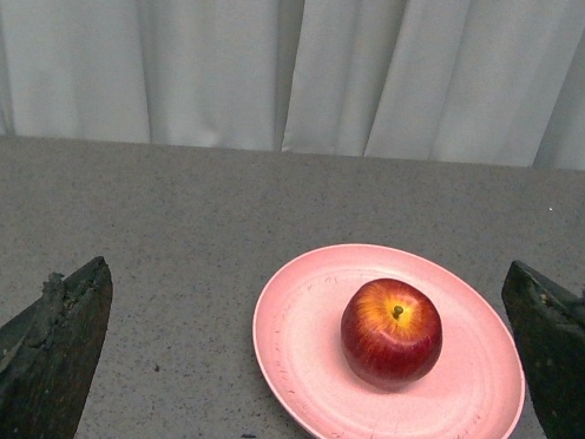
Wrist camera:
how wide is the apple located at [390, 328], more than 40 millimetres?
Options: Yes | No

Yes

Depth estimate for the apple located at [390, 328], please.
Options: 349 millimetres | 245 millimetres

349 millimetres

